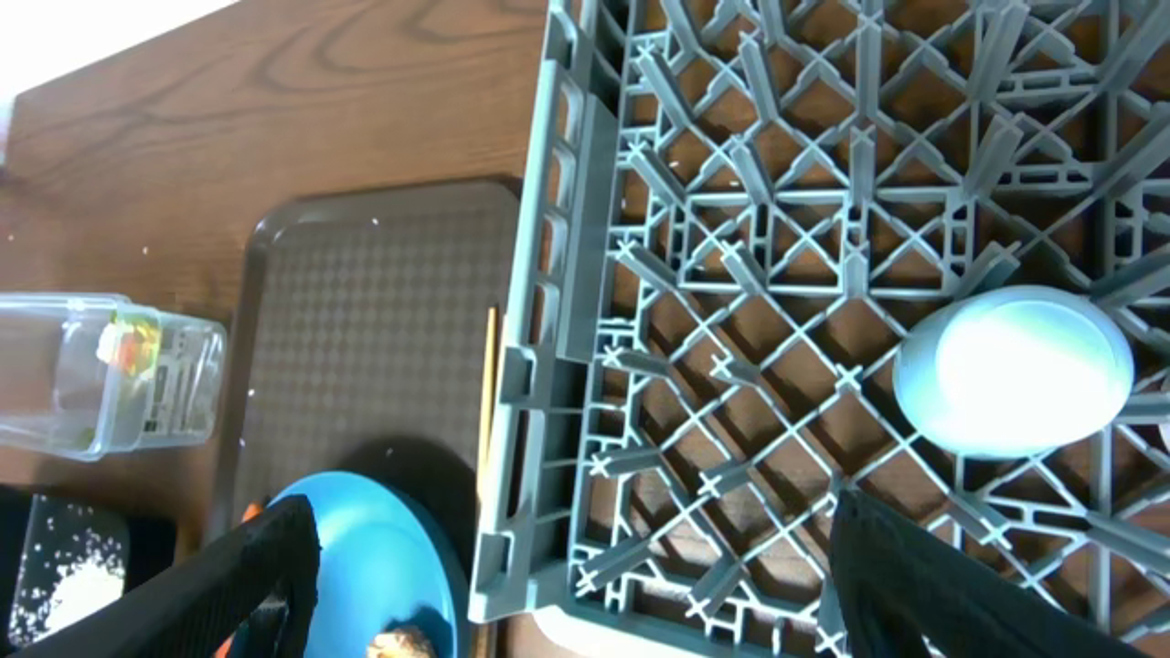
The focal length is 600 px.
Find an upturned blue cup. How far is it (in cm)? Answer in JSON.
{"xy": [1011, 371], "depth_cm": 20.7}
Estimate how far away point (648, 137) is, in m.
0.387
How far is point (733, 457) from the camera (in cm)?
33.8
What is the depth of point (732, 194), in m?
0.353
